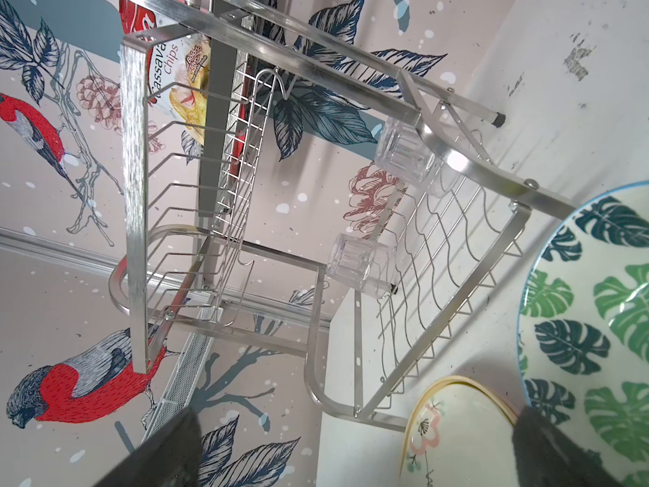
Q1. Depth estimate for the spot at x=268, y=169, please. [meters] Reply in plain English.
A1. 0.734m, roughly.

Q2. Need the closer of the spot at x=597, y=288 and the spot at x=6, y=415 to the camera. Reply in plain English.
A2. The spot at x=597, y=288, by the look of it.

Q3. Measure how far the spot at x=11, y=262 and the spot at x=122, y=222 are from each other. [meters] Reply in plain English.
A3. About 0.298m, straight-line.

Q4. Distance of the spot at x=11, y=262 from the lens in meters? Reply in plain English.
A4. 0.908m, roughly.

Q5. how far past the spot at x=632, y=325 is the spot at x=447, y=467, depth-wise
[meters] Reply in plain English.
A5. My estimate is 0.137m.

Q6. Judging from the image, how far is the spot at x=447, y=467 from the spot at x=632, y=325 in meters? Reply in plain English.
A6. ~0.212m

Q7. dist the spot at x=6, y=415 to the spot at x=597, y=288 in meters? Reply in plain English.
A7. I'd say 1.010m.

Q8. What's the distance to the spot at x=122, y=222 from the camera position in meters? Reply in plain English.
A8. Looks like 0.878m.

